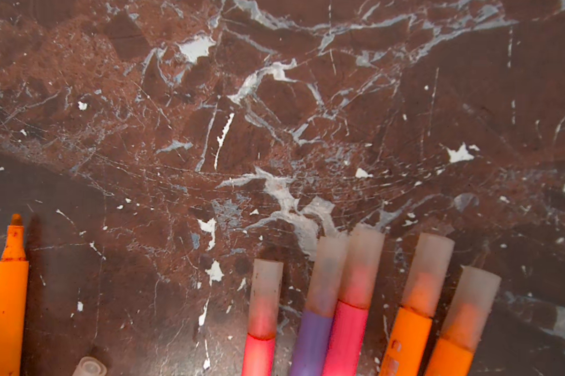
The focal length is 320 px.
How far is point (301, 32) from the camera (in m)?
0.181
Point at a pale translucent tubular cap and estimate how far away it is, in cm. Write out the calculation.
Location: (429, 265)
Endpoints: (415, 311), (438, 235)
Apparent size = √((438 - 415)² + (311 - 235)²) = 79 px
True size ≈ 3.6 cm
Depth = focal length × true size / apparent size = 320 × 3.6 / 79 = 14.6 cm
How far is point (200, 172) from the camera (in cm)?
18.3
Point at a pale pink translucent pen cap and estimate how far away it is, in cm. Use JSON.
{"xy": [91, 371], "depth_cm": 17.2}
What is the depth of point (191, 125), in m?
0.186
